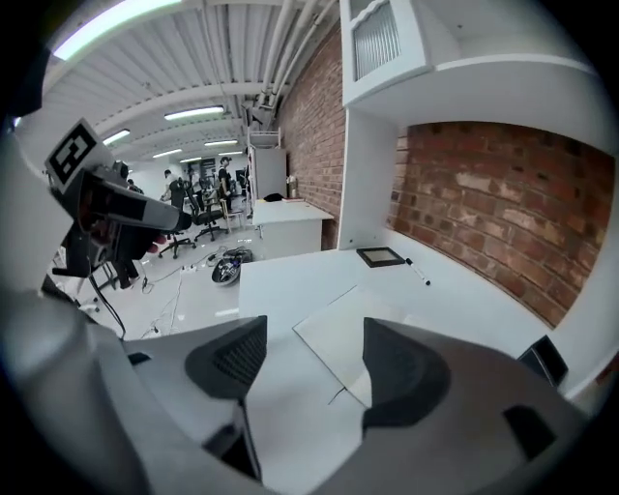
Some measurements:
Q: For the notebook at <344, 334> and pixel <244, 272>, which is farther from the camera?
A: pixel <244, 272>
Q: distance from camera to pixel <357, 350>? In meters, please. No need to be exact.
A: 0.23 meters
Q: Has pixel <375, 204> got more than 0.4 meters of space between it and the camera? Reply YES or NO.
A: YES
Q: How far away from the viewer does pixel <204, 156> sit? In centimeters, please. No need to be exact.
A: 363 centimeters
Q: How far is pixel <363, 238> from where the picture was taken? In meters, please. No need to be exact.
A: 0.60 meters
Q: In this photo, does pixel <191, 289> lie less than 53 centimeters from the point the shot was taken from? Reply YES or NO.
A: NO
